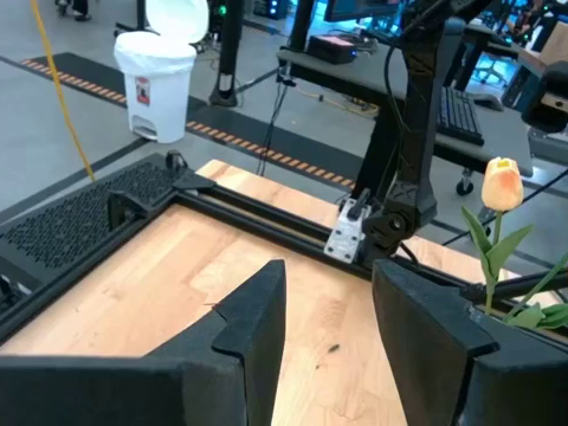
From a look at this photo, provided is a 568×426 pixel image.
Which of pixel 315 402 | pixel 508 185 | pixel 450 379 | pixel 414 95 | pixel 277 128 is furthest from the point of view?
pixel 277 128

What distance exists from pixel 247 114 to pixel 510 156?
7.792 feet

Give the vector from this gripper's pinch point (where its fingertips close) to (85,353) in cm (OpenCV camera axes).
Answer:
(-24.1, 14.1, 33.4)

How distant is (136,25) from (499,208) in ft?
16.225

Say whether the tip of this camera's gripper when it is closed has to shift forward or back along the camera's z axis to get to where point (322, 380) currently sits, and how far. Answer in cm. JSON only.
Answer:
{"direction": "forward", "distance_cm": 36.1}

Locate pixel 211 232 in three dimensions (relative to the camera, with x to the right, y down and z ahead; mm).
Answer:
(-122, 33, 650)

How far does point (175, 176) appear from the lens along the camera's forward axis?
124.5 centimetres

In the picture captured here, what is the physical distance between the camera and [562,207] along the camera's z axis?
2.890 metres

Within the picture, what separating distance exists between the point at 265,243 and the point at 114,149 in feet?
6.708

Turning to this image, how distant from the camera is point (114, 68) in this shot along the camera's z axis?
11.166 ft

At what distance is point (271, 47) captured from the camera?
4831 mm

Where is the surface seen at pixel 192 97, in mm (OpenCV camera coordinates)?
(-749, -945, 3172)

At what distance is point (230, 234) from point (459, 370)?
60.9 cm

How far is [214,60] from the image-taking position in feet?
13.156

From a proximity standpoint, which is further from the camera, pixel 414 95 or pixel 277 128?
pixel 277 128

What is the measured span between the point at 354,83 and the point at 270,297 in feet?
3.531

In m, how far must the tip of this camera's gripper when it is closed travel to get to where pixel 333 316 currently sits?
0.469

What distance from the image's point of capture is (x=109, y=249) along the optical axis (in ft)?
1.849

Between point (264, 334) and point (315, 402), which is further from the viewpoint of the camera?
point (315, 402)

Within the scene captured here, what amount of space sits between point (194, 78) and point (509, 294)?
3449 mm

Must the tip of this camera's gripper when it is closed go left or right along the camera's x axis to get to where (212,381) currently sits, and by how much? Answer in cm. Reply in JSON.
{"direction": "left", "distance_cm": 2.1}

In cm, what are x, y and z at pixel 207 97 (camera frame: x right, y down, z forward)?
(-63.5, -96.3, 322.8)

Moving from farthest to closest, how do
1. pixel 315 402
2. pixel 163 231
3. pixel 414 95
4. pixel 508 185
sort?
pixel 163 231 → pixel 414 95 → pixel 315 402 → pixel 508 185

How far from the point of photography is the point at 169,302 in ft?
1.710

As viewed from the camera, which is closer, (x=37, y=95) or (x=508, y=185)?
(x=508, y=185)

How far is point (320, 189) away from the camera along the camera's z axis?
2411 millimetres

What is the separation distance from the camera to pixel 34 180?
201.1 cm
